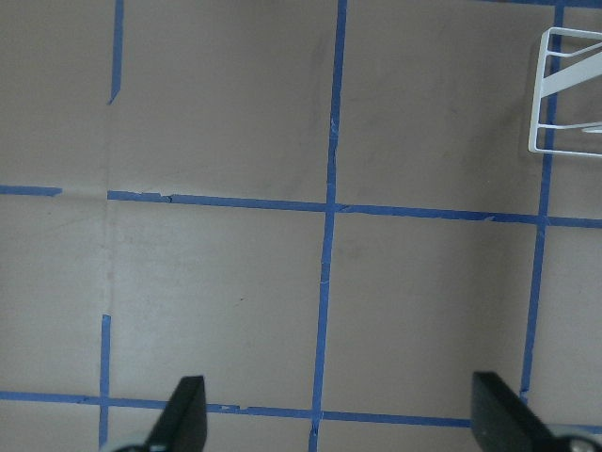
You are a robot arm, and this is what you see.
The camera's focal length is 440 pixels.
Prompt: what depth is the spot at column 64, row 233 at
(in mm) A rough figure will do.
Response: It's 495 millimeters away.

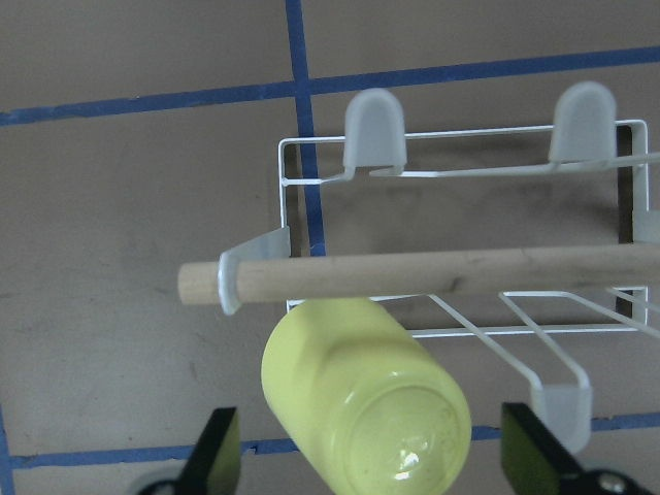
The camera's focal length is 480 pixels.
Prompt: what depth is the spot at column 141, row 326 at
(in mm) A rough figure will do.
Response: It's 329 millimeters away.

